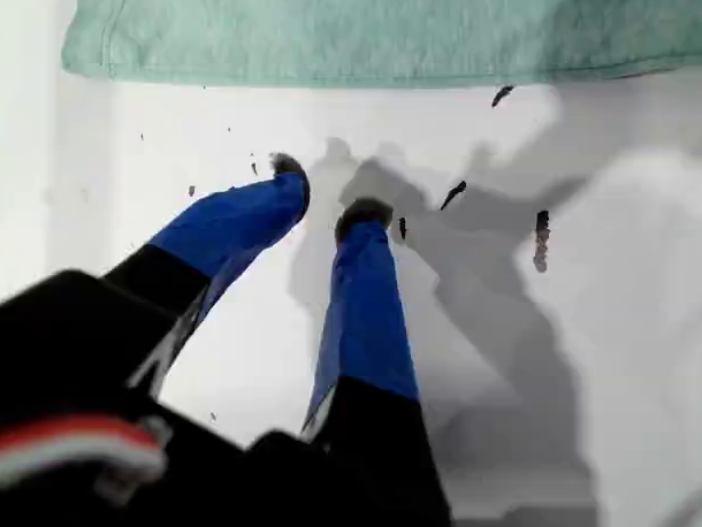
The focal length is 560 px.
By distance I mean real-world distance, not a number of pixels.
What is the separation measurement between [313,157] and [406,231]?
3.8 cm

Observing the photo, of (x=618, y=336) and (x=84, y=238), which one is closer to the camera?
(x=618, y=336)

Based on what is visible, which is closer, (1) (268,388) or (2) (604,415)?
(2) (604,415)

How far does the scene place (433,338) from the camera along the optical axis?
0.174 meters

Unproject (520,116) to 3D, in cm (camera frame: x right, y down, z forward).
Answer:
(4.2, -3.7, 14.3)

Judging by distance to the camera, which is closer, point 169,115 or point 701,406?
point 701,406

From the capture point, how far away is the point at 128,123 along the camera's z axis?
21.2cm

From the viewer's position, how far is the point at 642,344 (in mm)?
140

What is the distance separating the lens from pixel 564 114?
0.138m

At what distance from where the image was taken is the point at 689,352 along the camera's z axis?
0.135m

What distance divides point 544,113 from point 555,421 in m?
0.083

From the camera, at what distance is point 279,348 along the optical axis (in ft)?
0.670

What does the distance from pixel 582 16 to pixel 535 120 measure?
24 mm

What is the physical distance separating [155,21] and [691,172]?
0.170m

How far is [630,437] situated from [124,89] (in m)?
0.199

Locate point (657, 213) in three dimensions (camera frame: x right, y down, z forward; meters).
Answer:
(0.070, -0.011, 0.131)

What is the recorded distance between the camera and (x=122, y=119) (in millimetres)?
212

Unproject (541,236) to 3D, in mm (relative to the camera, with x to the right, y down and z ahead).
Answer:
(49, -7, 147)

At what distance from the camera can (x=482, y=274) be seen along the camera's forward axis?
160 millimetres

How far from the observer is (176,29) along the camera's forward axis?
0.630 feet

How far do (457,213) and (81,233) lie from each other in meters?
0.166
